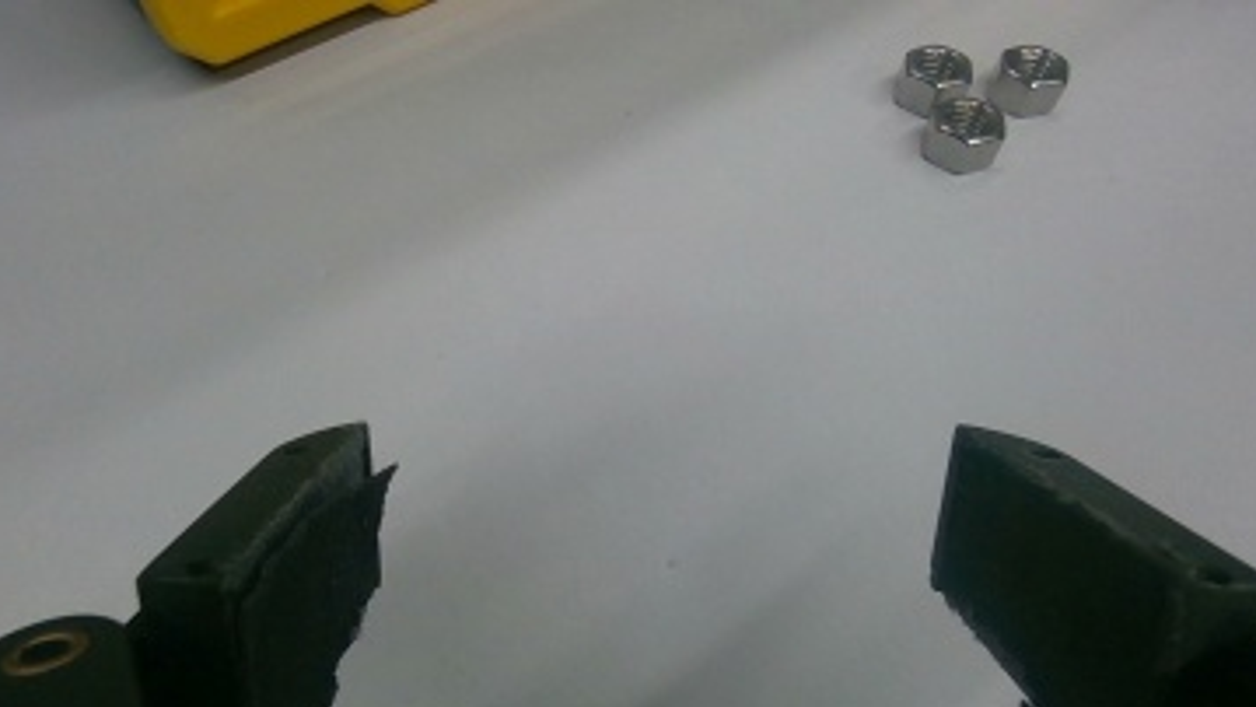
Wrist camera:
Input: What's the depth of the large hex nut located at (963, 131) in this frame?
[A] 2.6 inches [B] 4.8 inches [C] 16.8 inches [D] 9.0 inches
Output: [D] 9.0 inches
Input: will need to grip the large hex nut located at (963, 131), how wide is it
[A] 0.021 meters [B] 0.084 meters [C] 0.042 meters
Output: [A] 0.021 meters
